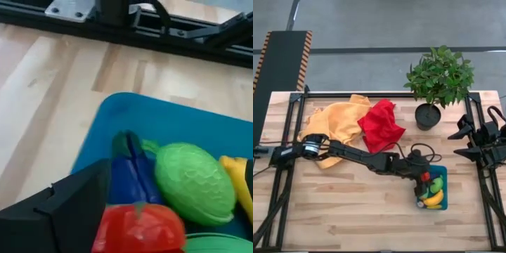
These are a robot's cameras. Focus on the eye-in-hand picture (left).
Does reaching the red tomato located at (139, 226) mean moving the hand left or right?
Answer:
Left
